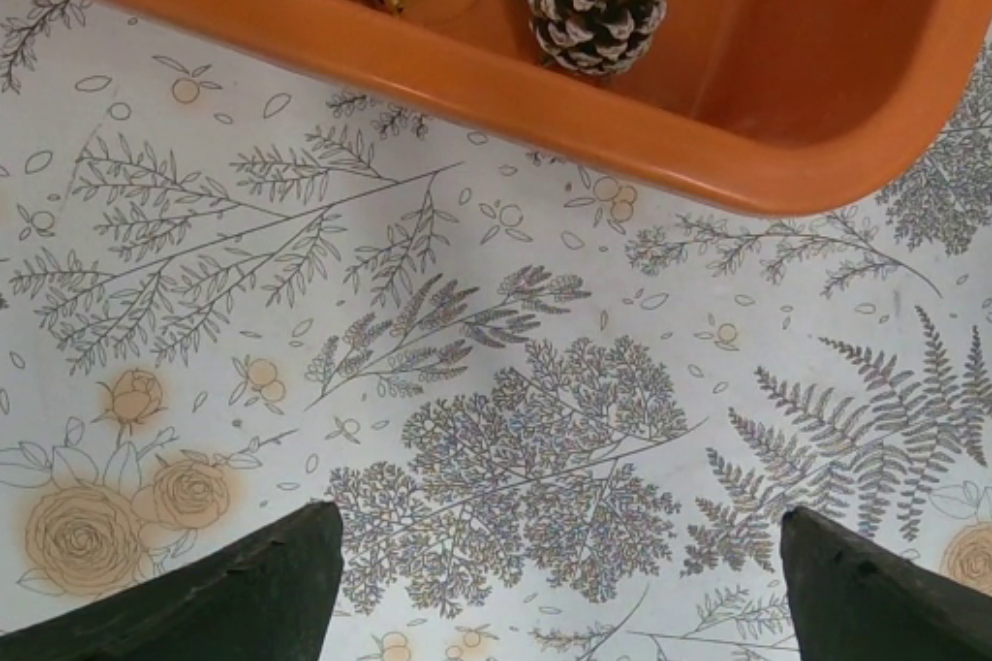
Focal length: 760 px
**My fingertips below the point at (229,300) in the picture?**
yes

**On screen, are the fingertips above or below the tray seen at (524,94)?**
below

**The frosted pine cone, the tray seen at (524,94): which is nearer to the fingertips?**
the tray

